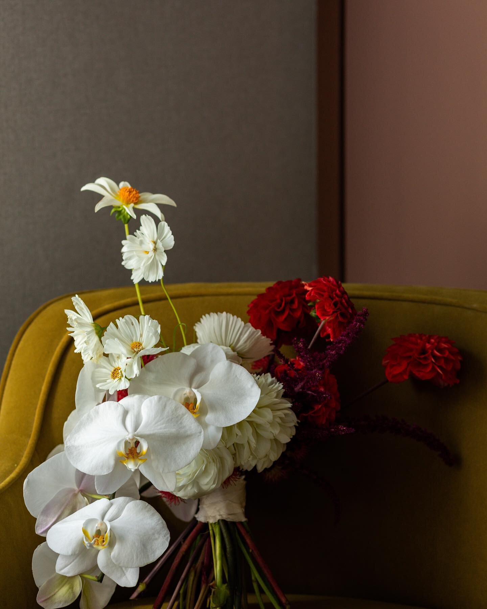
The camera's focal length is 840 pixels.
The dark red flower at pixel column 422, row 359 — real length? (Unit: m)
0.067

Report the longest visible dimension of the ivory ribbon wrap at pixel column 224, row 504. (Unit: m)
0.044

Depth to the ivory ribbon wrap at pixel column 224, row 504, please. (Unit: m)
0.680

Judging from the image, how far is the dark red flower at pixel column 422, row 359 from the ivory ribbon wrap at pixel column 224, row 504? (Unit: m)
0.213

